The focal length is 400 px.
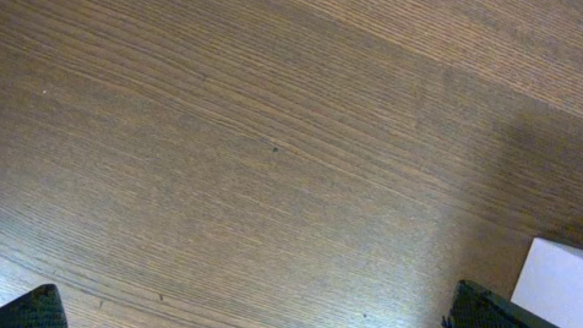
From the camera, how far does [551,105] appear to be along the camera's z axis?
0.319 meters

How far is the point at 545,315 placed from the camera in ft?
0.969

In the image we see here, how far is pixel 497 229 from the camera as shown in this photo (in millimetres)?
328

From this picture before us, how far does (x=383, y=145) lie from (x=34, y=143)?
10.52 inches

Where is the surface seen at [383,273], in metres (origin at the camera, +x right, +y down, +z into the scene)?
(0.074, 0.088, 0.325)

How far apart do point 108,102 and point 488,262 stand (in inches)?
12.76

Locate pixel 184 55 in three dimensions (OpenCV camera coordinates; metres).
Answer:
(-0.080, -0.081, 0.290)

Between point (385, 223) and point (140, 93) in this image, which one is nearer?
point (140, 93)

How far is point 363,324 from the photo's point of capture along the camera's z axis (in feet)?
1.078

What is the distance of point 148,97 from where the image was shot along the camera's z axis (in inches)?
11.48

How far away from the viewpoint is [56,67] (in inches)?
11.13

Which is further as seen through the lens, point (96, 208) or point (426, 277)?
point (426, 277)

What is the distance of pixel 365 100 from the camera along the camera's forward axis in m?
0.307

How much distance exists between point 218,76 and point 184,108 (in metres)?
0.035

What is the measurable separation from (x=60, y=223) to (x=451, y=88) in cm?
31.9

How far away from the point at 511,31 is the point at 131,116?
29.3 centimetres

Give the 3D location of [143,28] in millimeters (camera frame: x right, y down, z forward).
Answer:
(-109, -100, 285)

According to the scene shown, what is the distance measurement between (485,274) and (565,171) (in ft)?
0.334

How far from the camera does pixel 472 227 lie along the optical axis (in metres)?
0.326

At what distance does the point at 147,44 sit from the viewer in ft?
0.941

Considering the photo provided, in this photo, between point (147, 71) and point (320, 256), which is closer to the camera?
point (147, 71)
